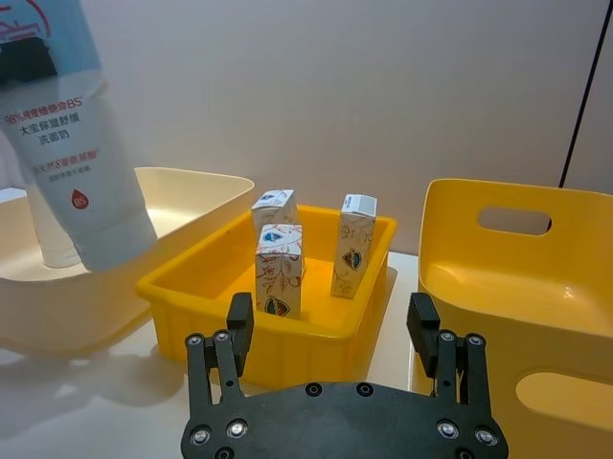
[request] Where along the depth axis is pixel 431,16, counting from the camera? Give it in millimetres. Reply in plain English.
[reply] 417 millimetres or so.
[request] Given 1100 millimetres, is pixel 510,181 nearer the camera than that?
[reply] Yes
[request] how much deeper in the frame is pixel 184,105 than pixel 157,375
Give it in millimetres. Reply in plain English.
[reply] 270 millimetres, approximately.
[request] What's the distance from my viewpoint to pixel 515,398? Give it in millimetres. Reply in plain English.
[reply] Its depth is about 203 millimetres.
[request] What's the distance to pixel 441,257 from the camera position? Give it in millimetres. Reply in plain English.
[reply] I'd say 482 millimetres.
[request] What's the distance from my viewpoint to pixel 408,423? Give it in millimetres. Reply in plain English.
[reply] That's 108 millimetres.
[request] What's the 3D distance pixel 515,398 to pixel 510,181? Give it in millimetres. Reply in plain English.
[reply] ~315 millimetres
